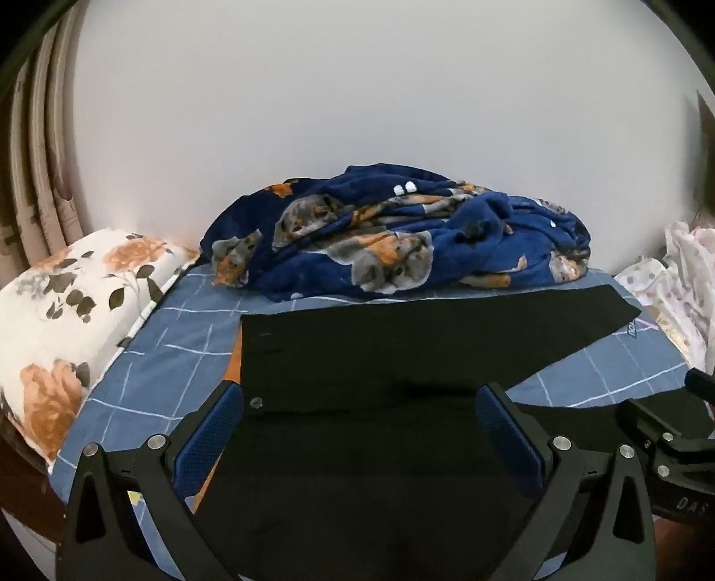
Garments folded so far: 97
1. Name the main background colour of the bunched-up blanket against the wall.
Dark blue
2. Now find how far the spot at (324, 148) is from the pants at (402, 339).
Approximately 43.7 cm
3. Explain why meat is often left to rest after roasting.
Resting helps the meat hold on to its juices when it is cut.
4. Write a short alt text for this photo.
Garment spread on a bed before a gripper
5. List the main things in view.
Blanket, black garment, checked bedsheet, floral pillow, curtain, gripper
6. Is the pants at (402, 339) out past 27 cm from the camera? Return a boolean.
True
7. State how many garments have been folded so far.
So far, 97 garments have been folded.
